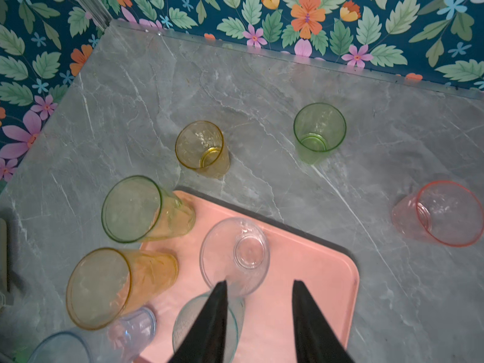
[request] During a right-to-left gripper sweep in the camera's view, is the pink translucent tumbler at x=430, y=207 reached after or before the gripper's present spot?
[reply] before
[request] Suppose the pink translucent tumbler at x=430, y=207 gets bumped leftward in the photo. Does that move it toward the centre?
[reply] yes
